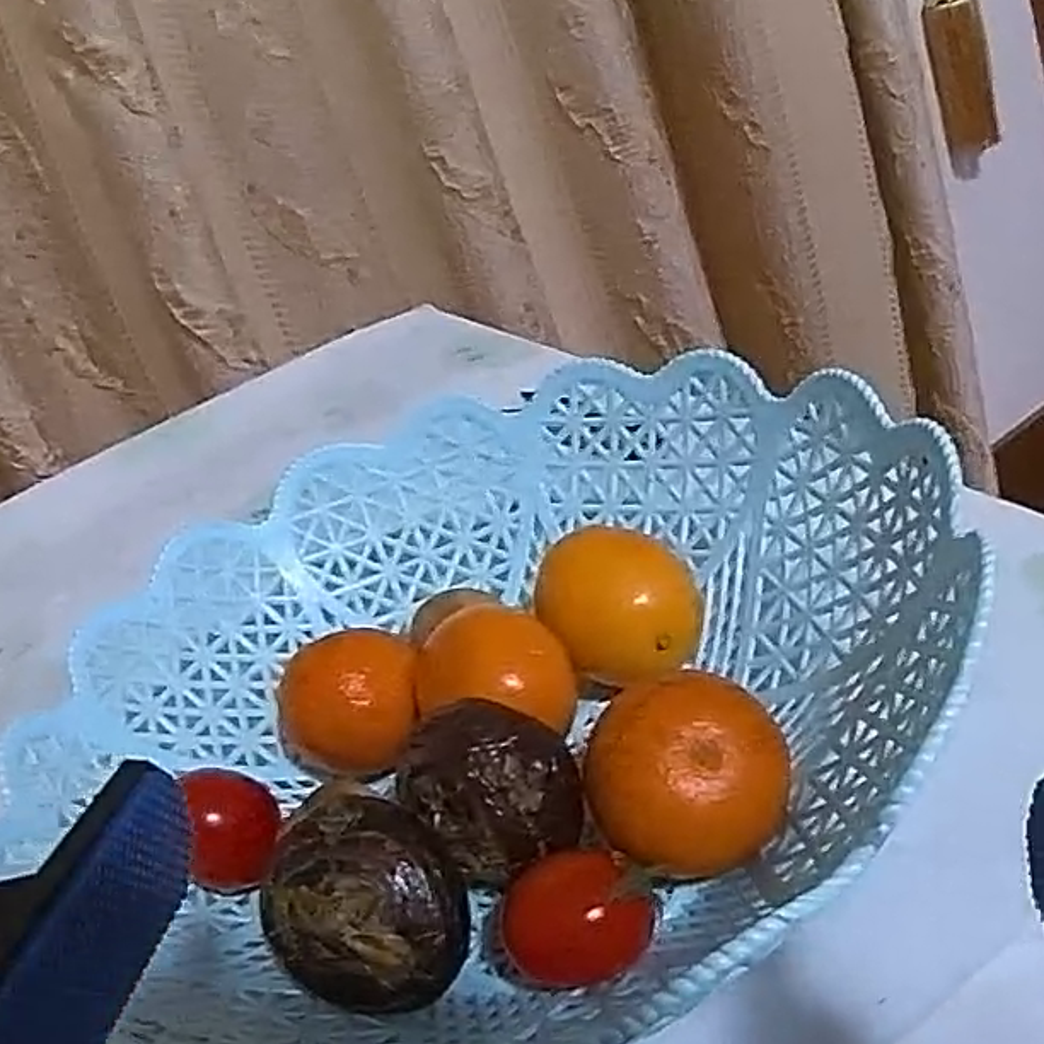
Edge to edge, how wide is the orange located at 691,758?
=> 1.5 in
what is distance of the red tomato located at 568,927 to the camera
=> 6.7 in
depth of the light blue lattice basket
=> 9.6 in
